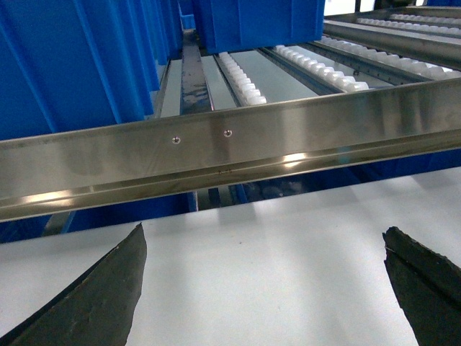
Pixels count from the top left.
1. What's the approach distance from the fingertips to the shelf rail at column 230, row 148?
0.221m
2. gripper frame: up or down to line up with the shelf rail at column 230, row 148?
Down
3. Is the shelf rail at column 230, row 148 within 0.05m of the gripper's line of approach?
No
